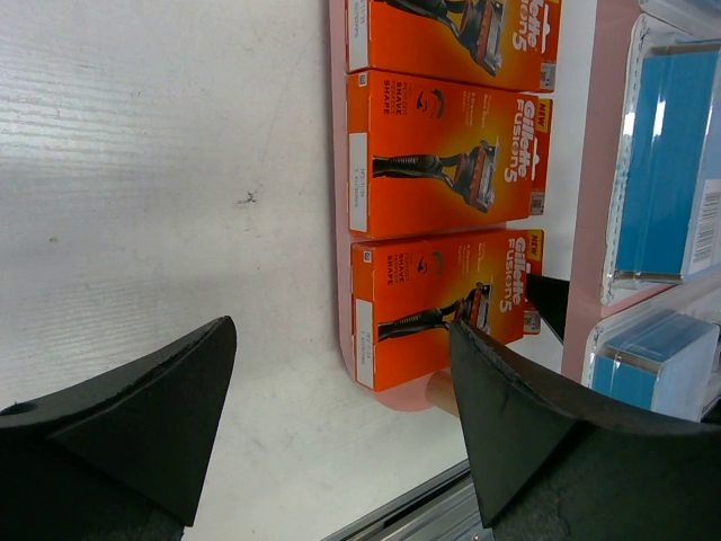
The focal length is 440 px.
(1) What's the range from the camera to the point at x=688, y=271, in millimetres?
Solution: It's roughly 156 millimetres from the lens.
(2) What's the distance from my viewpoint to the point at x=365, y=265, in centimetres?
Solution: The depth is 28.6 centimetres.
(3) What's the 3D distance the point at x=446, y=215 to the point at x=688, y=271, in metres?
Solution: Best guess: 0.176 metres.
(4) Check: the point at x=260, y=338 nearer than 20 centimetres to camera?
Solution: No
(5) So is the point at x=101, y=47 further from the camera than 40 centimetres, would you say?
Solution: No
